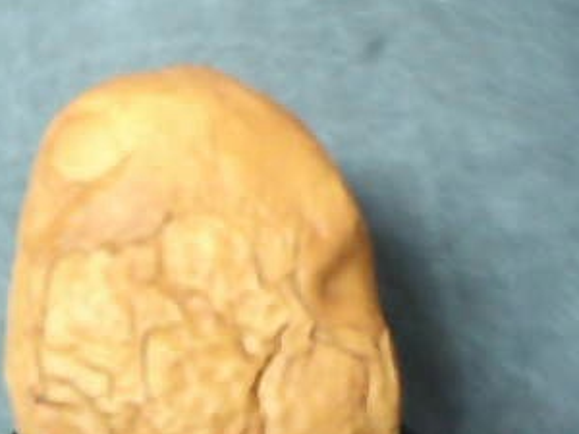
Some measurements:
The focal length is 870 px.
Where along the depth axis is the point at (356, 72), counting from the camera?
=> 6.5 inches
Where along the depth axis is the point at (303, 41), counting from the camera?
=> 6.5 inches
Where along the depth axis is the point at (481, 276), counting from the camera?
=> 6.2 inches
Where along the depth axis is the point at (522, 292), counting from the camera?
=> 6.2 inches
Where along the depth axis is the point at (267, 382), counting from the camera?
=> 3.9 inches
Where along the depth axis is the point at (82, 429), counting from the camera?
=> 3.9 inches
